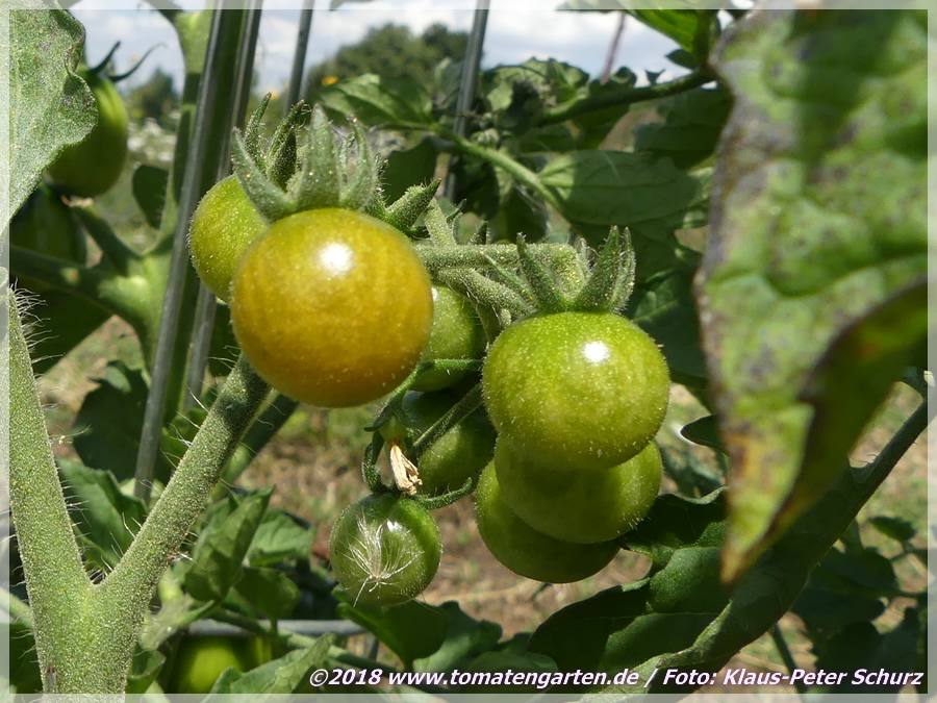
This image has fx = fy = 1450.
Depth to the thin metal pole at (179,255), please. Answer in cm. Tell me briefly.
It's 31.0 centimeters away.
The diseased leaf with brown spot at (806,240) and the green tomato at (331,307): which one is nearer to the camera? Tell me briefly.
The diseased leaf with brown spot, I think.
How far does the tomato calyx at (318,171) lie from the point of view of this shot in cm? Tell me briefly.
19.5 centimeters.
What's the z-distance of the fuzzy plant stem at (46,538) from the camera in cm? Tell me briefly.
22.3 centimeters, roughly.
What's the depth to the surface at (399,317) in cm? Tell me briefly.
It's roughly 18.7 centimeters from the lens.
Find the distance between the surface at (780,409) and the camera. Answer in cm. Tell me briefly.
The depth is 14.6 centimeters.
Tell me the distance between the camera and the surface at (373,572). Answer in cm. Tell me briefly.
Maybe 23.2 centimeters.
